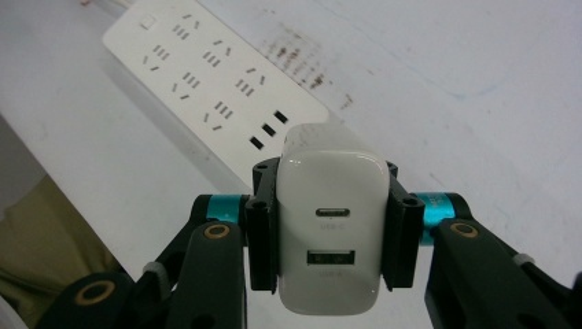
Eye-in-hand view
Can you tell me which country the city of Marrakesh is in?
Marrakesh is in Morocco.
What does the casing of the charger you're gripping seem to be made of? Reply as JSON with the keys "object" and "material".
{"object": "charger", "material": "plastic"}
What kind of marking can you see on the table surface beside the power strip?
Dark brownish smudges
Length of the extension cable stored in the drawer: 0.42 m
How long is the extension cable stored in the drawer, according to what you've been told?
0.42 m
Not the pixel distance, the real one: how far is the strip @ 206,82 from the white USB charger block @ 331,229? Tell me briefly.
I get 20.7 cm.
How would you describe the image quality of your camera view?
Slightly soft and grainy
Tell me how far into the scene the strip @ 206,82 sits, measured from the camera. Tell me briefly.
About 25.1 cm from the camera.
